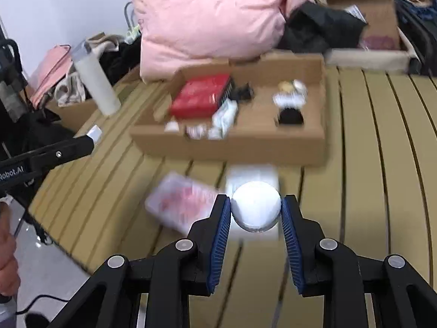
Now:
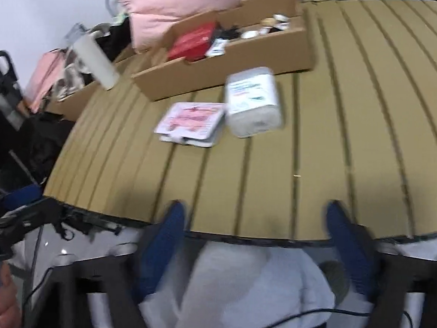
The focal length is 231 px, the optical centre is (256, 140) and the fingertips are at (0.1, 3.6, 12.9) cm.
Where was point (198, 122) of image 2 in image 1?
[189, 210]
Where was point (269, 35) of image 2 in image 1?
[280, 134]
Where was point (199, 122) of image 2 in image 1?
[190, 210]
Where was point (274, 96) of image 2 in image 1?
[273, 209]
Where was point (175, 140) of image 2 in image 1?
[164, 223]
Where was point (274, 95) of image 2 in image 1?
[274, 207]
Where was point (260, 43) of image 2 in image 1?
[269, 140]
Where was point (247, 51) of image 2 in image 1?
[255, 141]
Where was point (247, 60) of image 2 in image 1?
[252, 151]
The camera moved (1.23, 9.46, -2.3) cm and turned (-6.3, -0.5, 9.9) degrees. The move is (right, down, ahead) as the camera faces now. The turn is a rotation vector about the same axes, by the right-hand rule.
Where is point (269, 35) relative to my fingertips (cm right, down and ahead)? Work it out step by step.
Match in image 1: (280, 134)
Lens distortion: too large to triangulate
Estimated depth ~ 28.5 cm
Right of the camera ~ 1.8 cm
Down from the camera ~ -14.1 cm
From the fingertips = (right, down, depth) - fingertips = (1.8, -14.1, 28.5) - (0.1, 3.6, 12.9) = (1.7, -17.7, 15.6) cm
Is that point where the fingertips would close? no
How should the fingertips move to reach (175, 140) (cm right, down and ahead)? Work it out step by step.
Match in image 1: (164, 223)
Lens distortion: too large to triangulate
Estimated depth ~ 30.9 cm
Right of the camera ~ -11.2 cm
Down from the camera ~ 0.0 cm
From the fingertips = (right, down, depth) - fingertips = (-11.2, 0.0, 30.9) - (0.1, 3.6, 12.9) = (-11.3, -3.6, 18.0) cm
Is that point where the fingertips would close? no
